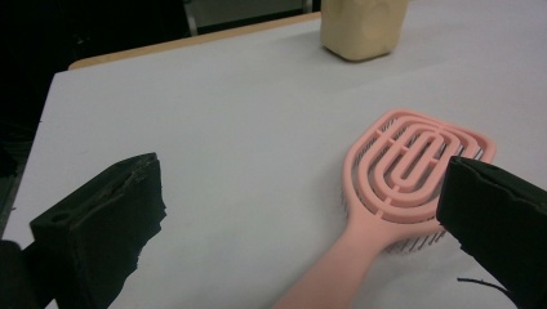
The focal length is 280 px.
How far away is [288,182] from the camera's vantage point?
0.211 metres

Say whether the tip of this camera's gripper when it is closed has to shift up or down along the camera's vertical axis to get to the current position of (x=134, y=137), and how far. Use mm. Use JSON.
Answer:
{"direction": "up", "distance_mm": 23}

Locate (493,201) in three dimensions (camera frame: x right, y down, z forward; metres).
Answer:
(0.057, 0.012, 0.071)

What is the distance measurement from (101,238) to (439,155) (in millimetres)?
189

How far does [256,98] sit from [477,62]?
276 millimetres

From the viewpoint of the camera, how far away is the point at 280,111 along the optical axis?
0.280m

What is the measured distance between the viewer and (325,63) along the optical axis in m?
0.355

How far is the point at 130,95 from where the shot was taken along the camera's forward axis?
31.8cm

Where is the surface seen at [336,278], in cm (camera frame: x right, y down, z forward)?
(3.0, 5.9, 13.1)

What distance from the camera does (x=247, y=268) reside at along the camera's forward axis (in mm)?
163

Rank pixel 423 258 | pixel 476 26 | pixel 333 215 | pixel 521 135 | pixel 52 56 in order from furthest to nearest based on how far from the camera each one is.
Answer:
pixel 52 56
pixel 476 26
pixel 521 135
pixel 333 215
pixel 423 258

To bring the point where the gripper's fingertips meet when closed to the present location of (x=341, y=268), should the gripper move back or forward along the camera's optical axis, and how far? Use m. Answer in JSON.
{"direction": "forward", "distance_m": 0.022}

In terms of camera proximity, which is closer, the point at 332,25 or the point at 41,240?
the point at 41,240

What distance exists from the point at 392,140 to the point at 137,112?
24.8 centimetres

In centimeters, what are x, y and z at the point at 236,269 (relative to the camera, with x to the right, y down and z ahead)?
(-2.1, 6.8, 16.3)

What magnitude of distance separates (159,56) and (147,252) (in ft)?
1.035

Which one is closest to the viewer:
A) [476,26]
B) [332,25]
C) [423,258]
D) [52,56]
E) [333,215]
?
[423,258]

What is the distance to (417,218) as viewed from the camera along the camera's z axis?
14.8cm

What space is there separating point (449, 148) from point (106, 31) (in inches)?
71.68

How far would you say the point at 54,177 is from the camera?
0.227 metres

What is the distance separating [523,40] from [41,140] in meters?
0.590

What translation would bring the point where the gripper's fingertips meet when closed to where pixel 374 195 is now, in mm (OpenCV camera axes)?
(48, 17, 48)

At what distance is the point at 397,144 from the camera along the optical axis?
0.183 m

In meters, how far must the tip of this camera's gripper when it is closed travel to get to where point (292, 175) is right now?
0.104

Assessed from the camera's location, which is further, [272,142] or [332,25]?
[332,25]

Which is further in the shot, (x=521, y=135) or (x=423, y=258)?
(x=521, y=135)

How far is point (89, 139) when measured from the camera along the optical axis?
26.0cm
